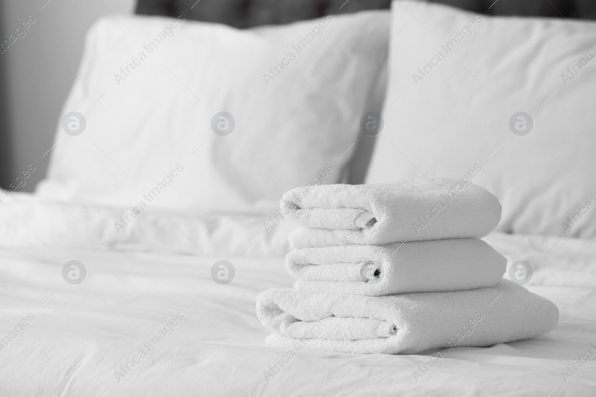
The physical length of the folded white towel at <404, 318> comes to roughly 335 mm.
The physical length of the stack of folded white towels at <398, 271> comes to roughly 314 mm.
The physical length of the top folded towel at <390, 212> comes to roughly 245 mm.
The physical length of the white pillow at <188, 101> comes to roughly 731 mm.
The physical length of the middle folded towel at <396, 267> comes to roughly 246 mm.
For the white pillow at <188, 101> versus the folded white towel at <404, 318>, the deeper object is the white pillow.
